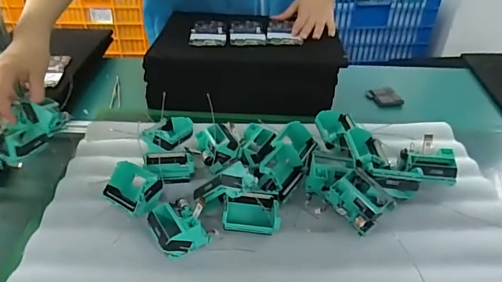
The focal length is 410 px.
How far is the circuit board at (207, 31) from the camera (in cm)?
80.2
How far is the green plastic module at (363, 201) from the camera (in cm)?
51.7
